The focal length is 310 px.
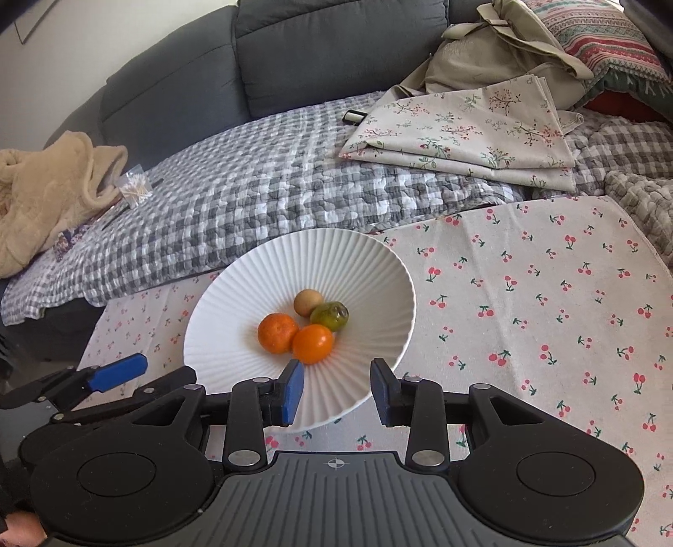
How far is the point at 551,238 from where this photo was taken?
0.884 feet

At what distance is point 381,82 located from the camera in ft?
2.072

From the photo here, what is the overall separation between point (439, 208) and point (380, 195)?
0.232 ft

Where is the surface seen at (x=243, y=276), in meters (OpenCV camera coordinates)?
(-0.102, -0.016, 0.332)

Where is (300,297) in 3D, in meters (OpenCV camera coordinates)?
(-0.035, 0.006, 0.295)

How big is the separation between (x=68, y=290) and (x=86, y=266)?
108 millimetres

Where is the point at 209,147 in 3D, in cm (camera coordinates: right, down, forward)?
(-33.0, -36.8, 70.0)

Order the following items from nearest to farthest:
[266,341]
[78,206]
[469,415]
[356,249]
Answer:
[469,415] < [266,341] < [356,249] < [78,206]

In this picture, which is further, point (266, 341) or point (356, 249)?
point (356, 249)

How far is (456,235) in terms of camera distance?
31.2 centimetres

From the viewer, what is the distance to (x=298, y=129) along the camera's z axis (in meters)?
0.593

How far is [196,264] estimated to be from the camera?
414 mm

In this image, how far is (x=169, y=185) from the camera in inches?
22.40

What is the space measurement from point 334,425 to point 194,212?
0.371 meters

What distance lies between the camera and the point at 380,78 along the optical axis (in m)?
0.623

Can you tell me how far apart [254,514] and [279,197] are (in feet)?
1.298

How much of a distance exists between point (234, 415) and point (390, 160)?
1.190ft

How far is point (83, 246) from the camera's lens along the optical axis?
1.951 feet

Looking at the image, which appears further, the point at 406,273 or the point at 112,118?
the point at 112,118

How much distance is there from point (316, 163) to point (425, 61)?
455mm

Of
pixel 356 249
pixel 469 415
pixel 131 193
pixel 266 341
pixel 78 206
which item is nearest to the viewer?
pixel 469 415

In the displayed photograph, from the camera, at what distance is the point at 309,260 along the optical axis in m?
0.330

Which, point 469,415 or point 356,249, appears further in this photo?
point 356,249
